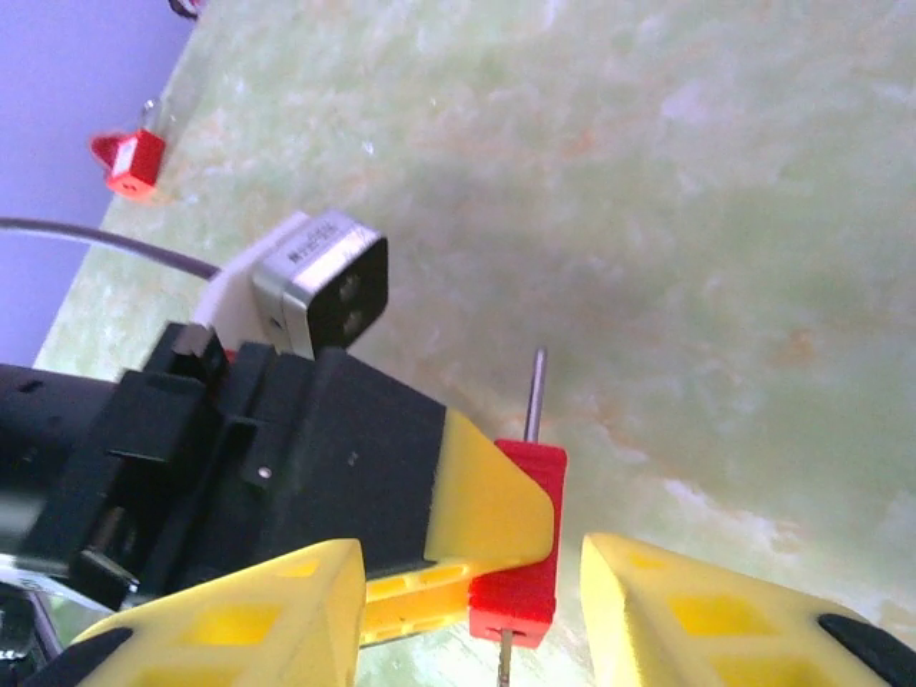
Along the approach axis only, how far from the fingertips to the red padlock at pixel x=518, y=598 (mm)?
23

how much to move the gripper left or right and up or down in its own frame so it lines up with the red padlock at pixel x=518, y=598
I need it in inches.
right 0.5, down 1.4

